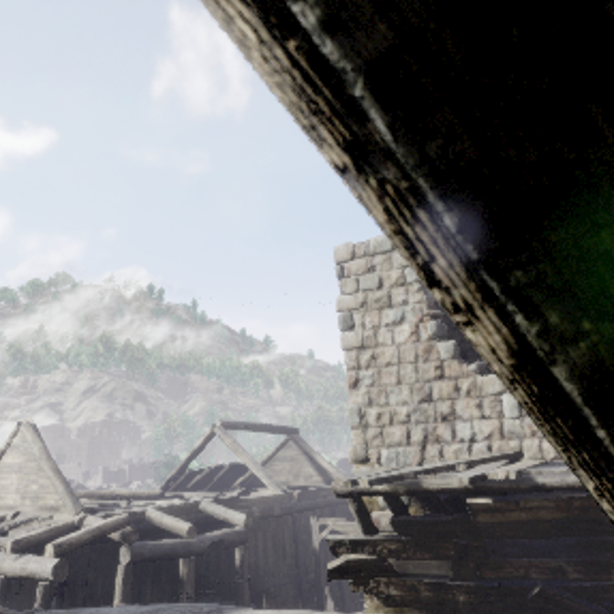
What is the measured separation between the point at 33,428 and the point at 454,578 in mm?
18459

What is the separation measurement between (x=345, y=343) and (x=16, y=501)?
16601 millimetres

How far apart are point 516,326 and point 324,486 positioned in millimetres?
31833

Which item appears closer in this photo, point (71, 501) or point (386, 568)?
point (386, 568)

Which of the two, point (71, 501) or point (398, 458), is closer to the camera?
point (398, 458)

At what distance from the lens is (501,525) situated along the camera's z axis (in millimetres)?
12155

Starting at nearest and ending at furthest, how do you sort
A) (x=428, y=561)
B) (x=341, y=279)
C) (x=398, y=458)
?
1. (x=428, y=561)
2. (x=398, y=458)
3. (x=341, y=279)

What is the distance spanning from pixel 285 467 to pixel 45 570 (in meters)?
17.9

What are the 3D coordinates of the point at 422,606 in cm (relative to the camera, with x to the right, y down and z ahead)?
(230, 571, 1416)

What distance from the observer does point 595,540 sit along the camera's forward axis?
1163 cm

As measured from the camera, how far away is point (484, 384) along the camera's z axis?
1391 centimetres

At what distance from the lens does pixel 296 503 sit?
97.4ft

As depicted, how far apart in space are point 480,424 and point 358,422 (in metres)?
2.69

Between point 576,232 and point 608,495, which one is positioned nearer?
point 576,232

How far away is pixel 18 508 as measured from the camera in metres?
26.0

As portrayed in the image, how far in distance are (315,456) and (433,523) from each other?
2261cm

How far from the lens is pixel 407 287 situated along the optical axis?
593 inches

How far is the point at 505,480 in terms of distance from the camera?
1160 cm

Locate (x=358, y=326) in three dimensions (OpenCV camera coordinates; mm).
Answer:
(1196, 353, 15574)

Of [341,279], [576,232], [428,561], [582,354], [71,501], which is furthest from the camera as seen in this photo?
[71,501]

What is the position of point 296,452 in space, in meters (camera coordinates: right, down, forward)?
(-0.43, 7.14, 36.14)

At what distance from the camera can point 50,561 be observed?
19.8 meters

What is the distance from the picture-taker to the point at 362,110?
1.66 ft
